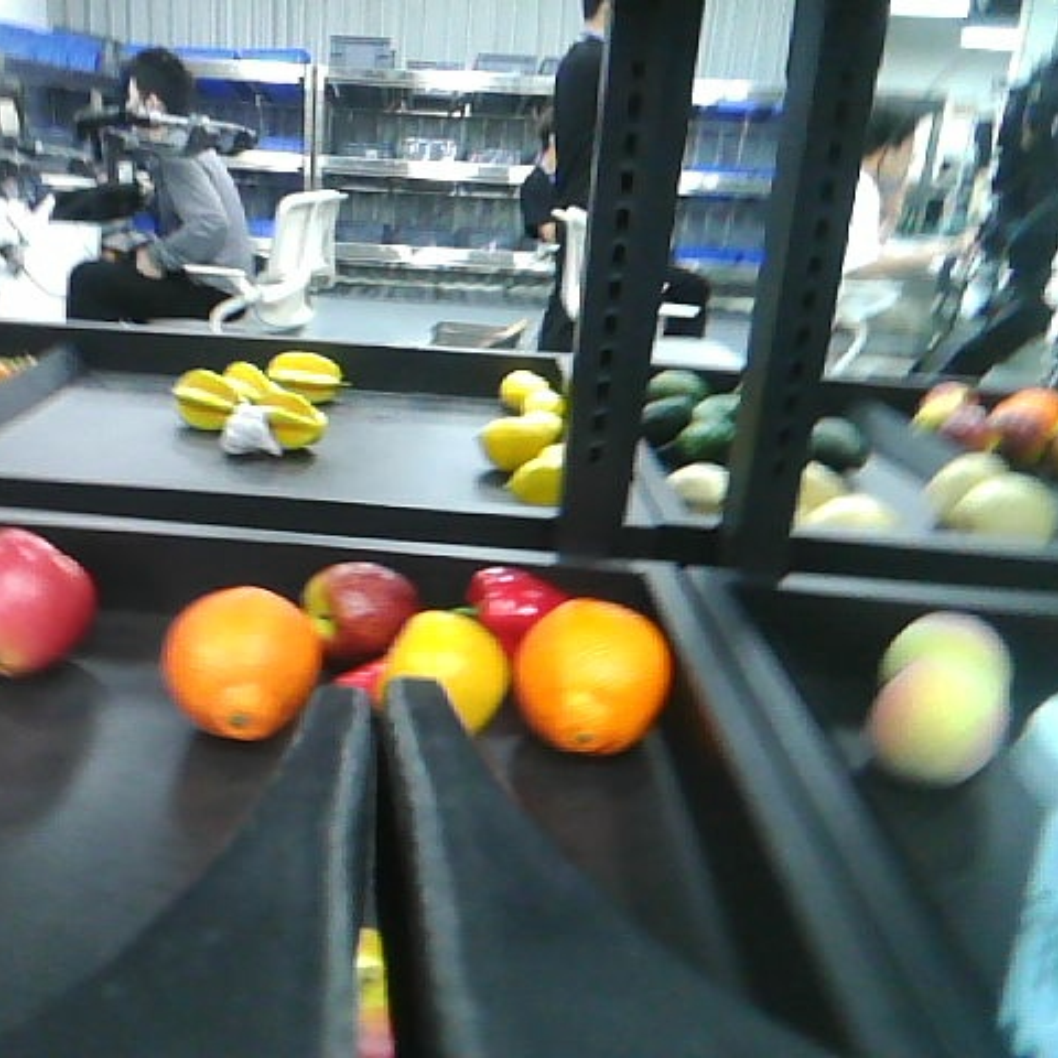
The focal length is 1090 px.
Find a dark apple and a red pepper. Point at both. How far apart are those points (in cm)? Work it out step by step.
Dark apple: pixel (360, 607), depth ≈ 73.3 cm
Red pepper: pixel (516, 602), depth ≈ 74.9 cm
Difference in the image plane ≈ 10.7 cm
Depth difference = 74.9 - 73.3 = 1.6 cm
Distance = √(difference in the image plane² + depth difference²) = √(10.7² + 1.6²) = 10.8 cm
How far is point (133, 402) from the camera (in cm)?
144.7
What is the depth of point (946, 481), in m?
1.095
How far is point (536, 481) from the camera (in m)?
1.100
